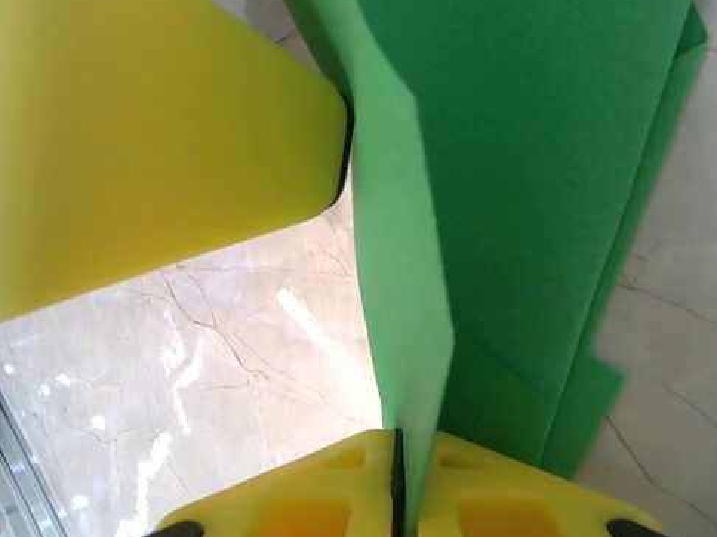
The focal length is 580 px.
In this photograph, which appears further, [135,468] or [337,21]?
[135,468]

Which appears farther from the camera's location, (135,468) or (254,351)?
(135,468)

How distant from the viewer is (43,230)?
4.8cm

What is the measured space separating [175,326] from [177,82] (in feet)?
0.36

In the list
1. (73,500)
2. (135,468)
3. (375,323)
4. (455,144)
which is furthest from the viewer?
(73,500)

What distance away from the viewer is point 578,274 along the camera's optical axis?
0.239 ft

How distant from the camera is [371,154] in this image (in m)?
0.08

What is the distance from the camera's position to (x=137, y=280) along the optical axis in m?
0.16

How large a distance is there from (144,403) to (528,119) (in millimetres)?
145

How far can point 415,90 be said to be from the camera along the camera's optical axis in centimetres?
7.6

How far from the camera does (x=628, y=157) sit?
6.6cm

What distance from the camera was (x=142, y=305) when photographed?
0.16 meters

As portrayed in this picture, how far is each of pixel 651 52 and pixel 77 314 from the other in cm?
18.9

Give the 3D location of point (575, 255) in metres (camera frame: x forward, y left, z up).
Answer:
(0.072, -0.028, 0.002)

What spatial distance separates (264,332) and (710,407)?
8.6 centimetres

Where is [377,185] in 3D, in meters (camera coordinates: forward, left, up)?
(0.085, -0.003, 0.012)

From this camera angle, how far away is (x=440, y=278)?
81mm

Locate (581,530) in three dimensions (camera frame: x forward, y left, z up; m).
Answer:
(0.061, -0.024, -0.028)

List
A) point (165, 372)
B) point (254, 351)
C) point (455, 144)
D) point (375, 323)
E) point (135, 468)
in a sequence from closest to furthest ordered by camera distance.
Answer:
1. point (455, 144)
2. point (375, 323)
3. point (254, 351)
4. point (165, 372)
5. point (135, 468)

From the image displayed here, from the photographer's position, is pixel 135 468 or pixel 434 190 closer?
pixel 434 190

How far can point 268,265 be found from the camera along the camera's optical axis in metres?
0.12

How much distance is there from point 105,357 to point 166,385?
1.44 inches
